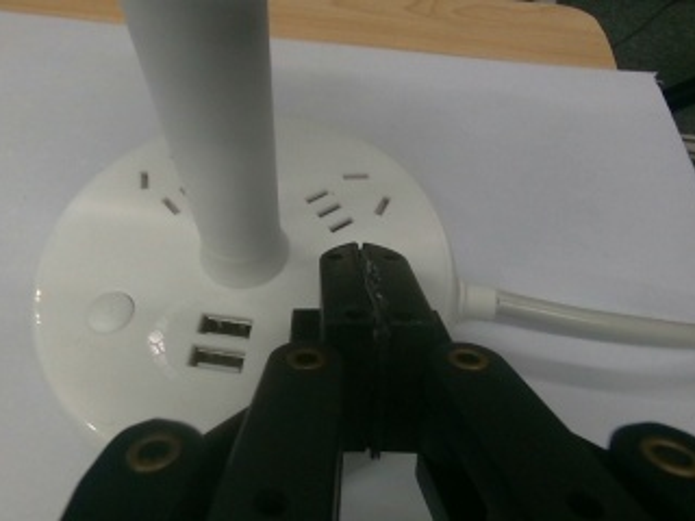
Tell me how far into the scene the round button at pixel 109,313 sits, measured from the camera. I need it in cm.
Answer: ~11.8 cm
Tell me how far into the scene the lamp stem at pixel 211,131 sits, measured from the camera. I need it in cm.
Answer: ~8.5 cm
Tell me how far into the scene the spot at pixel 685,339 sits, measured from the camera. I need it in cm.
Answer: ~14.3 cm
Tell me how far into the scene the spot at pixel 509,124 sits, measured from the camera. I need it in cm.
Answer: ~21.4 cm
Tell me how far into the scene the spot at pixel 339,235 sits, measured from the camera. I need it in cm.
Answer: ~13.7 cm
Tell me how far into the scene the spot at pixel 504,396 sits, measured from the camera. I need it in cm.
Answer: ~6.7 cm
